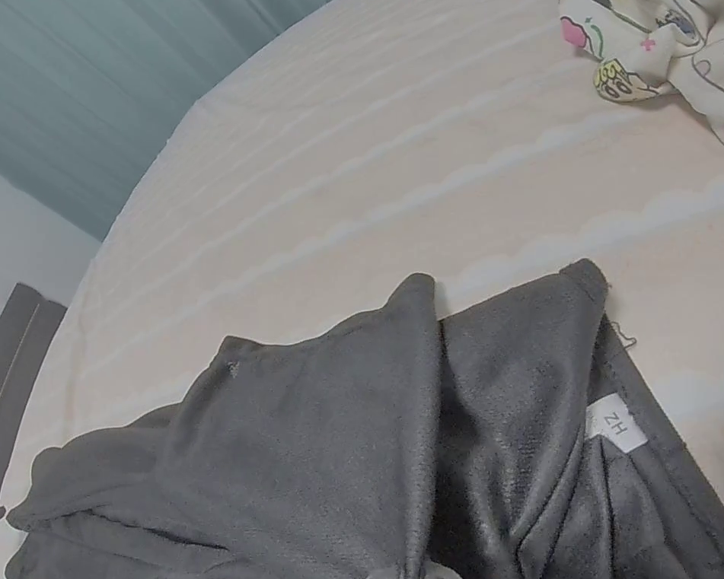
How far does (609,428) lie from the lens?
4.10 inches

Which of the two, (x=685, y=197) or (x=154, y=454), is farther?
(x=154, y=454)

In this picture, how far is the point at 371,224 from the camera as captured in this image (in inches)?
9.60

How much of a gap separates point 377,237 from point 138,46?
1.812m

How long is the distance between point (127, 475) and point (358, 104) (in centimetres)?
36.2

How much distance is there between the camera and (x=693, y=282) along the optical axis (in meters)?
0.117

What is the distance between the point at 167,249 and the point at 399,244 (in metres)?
0.369

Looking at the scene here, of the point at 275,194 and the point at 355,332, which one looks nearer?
the point at 355,332

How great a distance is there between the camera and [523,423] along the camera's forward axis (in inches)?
4.07

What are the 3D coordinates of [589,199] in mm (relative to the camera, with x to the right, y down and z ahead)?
(102, -44, 164)

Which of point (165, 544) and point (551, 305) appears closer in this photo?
point (551, 305)

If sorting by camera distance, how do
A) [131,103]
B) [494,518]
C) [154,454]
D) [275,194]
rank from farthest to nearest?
[131,103] → [275,194] → [154,454] → [494,518]

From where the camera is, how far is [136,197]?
3.033ft

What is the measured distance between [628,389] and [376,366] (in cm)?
9.1

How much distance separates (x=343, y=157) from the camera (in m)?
0.321

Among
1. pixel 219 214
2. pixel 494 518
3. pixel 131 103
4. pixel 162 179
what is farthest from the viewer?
pixel 131 103

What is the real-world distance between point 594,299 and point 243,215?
1.080 ft

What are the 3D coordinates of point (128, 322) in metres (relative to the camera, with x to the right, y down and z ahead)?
(-0.274, 0.030, 0.431)

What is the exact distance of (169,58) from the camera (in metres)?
1.487

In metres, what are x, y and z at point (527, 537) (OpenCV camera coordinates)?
(0.045, 0.067, 0.089)

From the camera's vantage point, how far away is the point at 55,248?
6.752 feet

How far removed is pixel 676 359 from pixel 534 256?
0.241ft

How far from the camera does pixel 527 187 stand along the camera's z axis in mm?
190
